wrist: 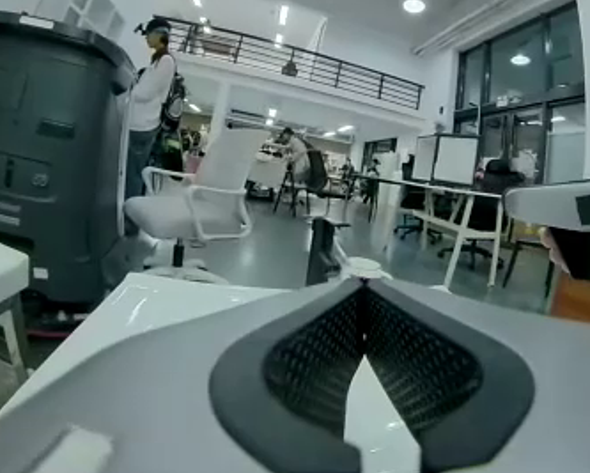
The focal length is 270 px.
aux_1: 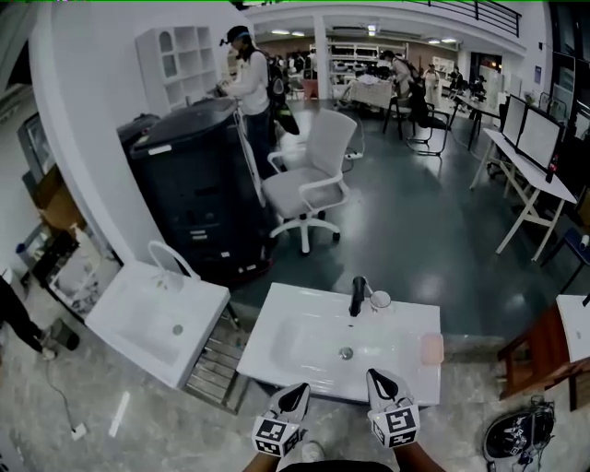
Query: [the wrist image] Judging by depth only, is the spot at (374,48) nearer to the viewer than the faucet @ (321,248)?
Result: no
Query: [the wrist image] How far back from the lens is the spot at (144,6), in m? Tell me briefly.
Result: Roughly 2.4 m from the viewpoint.
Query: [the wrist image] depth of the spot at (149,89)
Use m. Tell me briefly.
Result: I'd estimate 1.6 m.
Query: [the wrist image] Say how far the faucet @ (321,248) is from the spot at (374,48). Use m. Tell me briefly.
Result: Best guess: 7.2 m.
